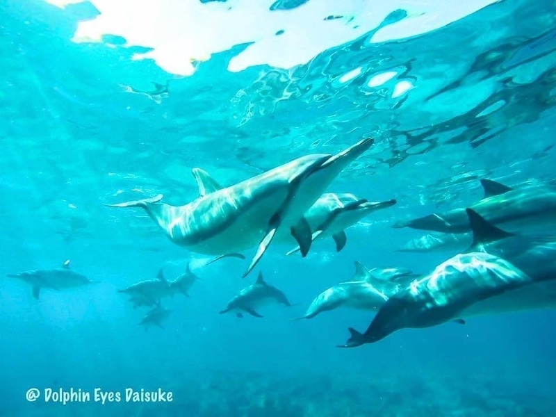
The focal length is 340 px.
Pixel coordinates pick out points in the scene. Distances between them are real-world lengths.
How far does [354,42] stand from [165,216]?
23.0 feet

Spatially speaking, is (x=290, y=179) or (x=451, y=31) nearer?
(x=290, y=179)

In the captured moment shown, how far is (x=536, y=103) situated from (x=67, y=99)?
17.1 metres

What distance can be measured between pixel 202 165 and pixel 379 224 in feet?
61.7

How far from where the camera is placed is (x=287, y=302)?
45.1 feet

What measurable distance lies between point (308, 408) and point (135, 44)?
18905mm

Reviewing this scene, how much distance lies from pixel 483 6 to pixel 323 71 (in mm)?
4288

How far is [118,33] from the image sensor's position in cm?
920

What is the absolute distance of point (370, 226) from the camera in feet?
99.9

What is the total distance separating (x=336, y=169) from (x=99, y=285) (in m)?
74.3

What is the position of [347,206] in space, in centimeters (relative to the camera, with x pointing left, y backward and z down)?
(-118, -566, -4)

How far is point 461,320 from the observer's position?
587 centimetres

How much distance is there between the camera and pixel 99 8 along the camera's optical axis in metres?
8.49

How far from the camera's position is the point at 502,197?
23.2 ft

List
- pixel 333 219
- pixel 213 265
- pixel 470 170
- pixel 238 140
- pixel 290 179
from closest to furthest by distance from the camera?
1. pixel 290 179
2. pixel 333 219
3. pixel 238 140
4. pixel 470 170
5. pixel 213 265

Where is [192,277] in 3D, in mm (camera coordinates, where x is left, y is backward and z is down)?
(4105, -16203, 3334)

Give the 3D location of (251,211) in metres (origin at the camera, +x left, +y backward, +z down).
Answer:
(0.36, -4.46, 0.04)

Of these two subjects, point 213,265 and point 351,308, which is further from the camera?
point 213,265

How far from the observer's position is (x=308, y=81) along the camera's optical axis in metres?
10.9

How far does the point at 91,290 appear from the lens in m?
71.6

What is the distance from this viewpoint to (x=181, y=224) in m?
5.80

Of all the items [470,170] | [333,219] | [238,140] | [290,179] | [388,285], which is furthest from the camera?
[470,170]

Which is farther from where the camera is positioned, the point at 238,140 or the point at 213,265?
the point at 213,265
